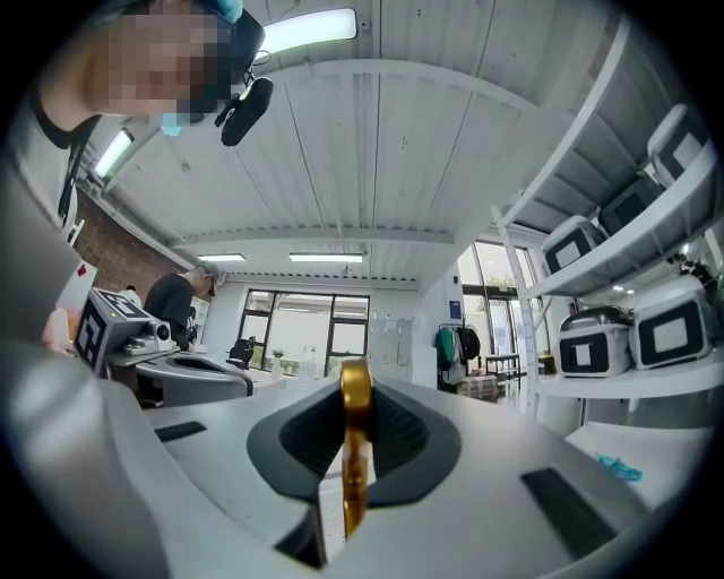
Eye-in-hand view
From where the picture was taken, the spot at pixel x=515, y=233 is about 3.74 metres away.
Along the camera's viewing axis, the spot at pixel x=451, y=170 is 1.38 metres out.
The range from the camera to the spot at pixel x=299, y=172 is 1.50 metres.
Looking through the camera, the spot at pixel x=336, y=205 is about 1.87 metres away.
The spot at pixel x=480, y=247 sits 4.21 metres from the camera.
The z-distance from the camera to the spot at pixel x=260, y=333 is 3.76 metres.
